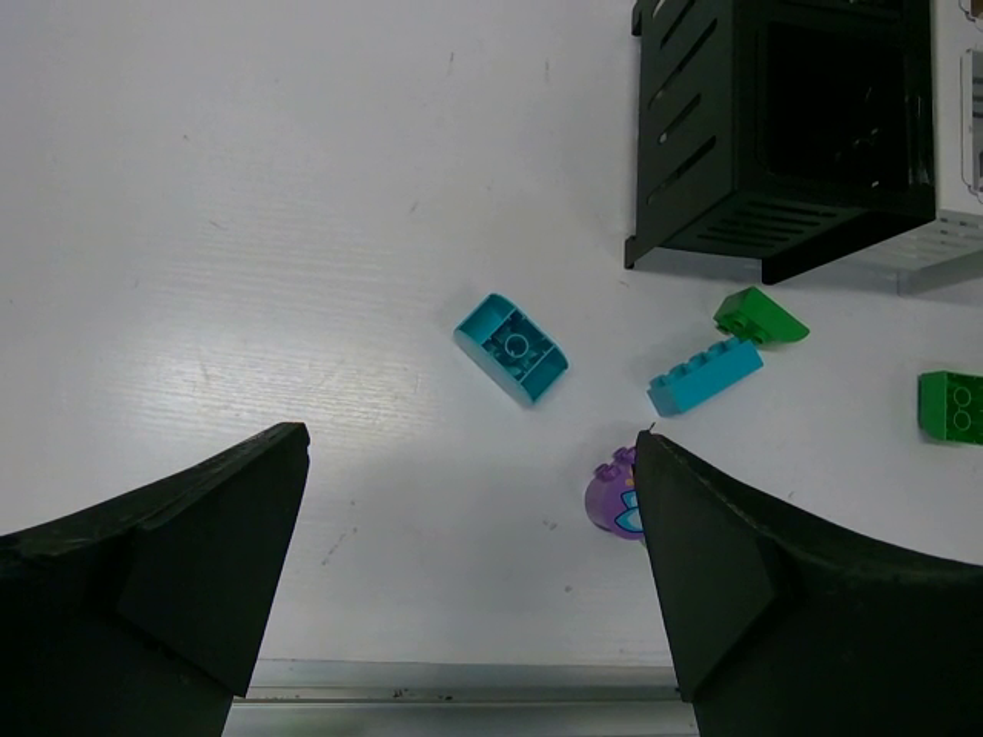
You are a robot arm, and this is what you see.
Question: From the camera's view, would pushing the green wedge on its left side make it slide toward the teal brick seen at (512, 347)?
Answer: no

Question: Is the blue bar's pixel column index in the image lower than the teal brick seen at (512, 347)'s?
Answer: no

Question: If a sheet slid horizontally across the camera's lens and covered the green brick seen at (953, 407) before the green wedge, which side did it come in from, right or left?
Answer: right

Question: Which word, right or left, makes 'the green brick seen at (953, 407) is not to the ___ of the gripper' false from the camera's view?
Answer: right

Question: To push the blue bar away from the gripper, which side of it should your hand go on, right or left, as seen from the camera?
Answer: left

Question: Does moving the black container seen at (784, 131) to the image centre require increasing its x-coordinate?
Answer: no

